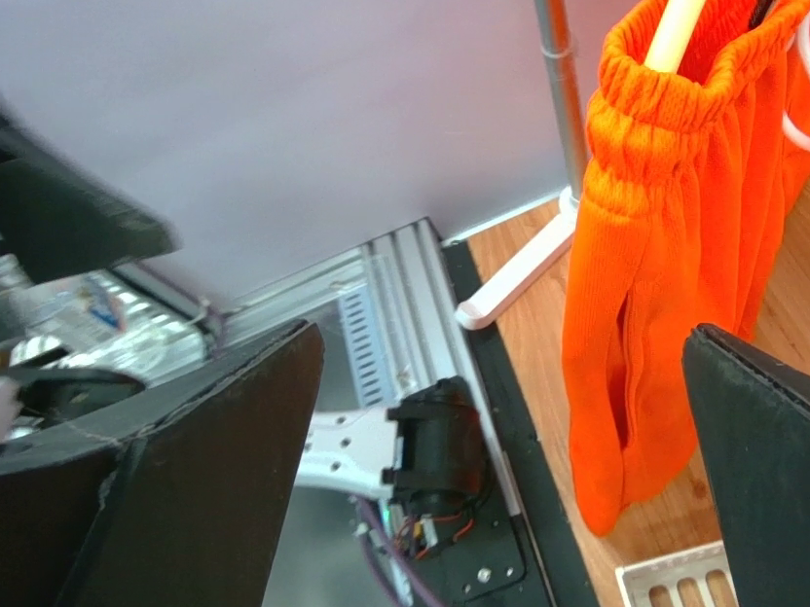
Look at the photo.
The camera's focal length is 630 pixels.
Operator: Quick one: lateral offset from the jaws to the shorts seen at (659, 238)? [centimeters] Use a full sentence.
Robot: The arm's lateral step to align the jaws with the shorts seen at (659, 238) is 5.7 centimeters to the right.
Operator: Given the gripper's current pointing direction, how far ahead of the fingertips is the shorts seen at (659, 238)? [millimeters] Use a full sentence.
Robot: Measured along the approach axis, the fingertips are short of the shorts seen at (659, 238) by 65 millimeters.
